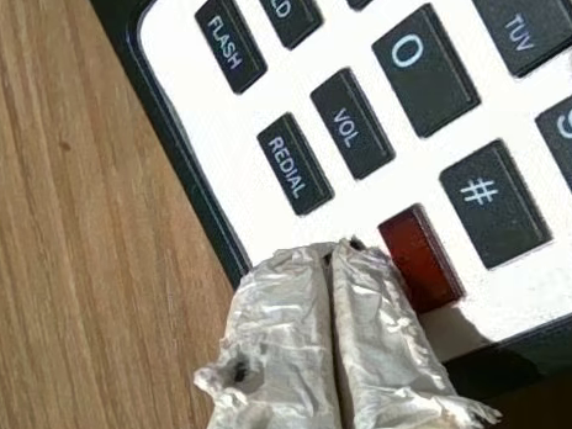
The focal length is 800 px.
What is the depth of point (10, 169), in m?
0.211
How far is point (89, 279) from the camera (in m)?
0.204
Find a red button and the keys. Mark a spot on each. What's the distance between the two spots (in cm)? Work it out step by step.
Red button: at (419, 253), depth: about 11.4 cm
Keys: at (512, 33), depth: about 9.6 cm
Difference in the image plane: about 2.6 cm
Depth difference = 11.4 - 9.6 = 1.8 cm
Total distance = sqrt(difference in the image plane^2 + depth difference^2) = sqrt(2.6^2 + 1.8^2) = 3.2 cm
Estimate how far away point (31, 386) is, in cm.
22.7
